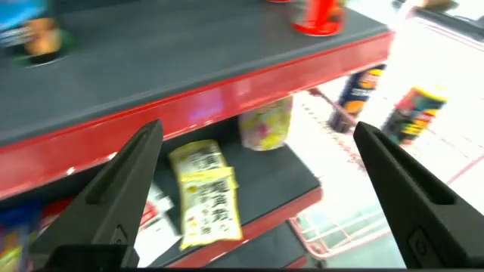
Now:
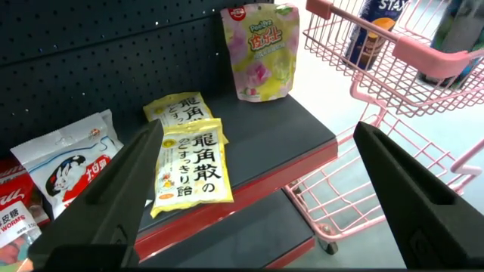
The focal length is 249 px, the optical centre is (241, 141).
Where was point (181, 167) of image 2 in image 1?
[202, 210]
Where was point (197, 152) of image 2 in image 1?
[214, 197]
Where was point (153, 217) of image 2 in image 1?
[181, 250]
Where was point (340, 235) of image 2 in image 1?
[328, 254]
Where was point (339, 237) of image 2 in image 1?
[328, 256]
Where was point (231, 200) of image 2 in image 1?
[241, 237]
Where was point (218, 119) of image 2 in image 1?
[231, 168]
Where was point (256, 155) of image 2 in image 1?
[259, 199]
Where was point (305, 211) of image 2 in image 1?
[299, 232]
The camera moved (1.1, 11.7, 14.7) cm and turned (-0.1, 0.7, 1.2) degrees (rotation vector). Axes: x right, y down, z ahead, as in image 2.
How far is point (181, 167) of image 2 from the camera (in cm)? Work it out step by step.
Match in image 1: (202, 210)
Lens distortion: small
With the camera's turn undone = (202, 210) rotated by (0.1, -0.7, -1.2) degrees = (200, 211)
Parallax in y = 211 − 167 = 44 px
Pixels from centre = 211 − 141 = 70 px
Depth = (focal length × move down − pixels from centre × move ahead) / parallax = (249 × 11.7 − 70 × 14.7) / 44 = (2913.3 − 1029) / 44 = 1884.3 / 44 = 42.8 cm
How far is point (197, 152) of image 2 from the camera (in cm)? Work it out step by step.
Match in image 1: (214, 197)
Lens distortion: small
With the camera's turn undone = (214, 197) rotated by (0.1, -0.7, -1.2) degrees = (212, 197)
Parallax in y = 197 − 152 = 45 px
Pixels from centre = 197 − 141 = 56 px
Depth = (focal length × move down − pixels from centre × move ahead) / parallax = (249 × 11.7 − 56 × 14.7) / 45 = (2913.3 − 823.2) / 45 = 2090.1 / 45 = 46.4 cm
